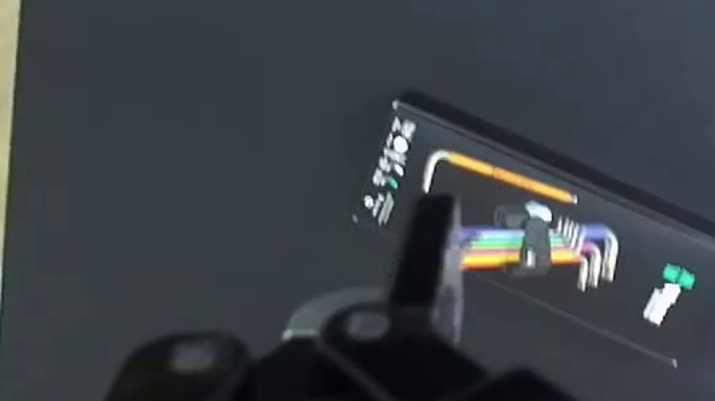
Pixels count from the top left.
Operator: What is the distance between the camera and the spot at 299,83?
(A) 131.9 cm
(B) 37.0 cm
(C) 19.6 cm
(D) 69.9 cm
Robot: (D)
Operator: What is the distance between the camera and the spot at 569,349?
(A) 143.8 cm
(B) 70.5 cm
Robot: (B)
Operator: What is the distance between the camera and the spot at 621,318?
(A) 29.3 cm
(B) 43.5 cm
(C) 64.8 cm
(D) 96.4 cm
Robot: (C)
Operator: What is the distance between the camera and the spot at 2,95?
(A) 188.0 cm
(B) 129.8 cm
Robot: (A)
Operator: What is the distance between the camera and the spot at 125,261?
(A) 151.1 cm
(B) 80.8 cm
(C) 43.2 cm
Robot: (B)
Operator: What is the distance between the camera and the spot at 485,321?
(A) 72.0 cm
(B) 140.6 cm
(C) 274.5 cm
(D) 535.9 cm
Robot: (A)
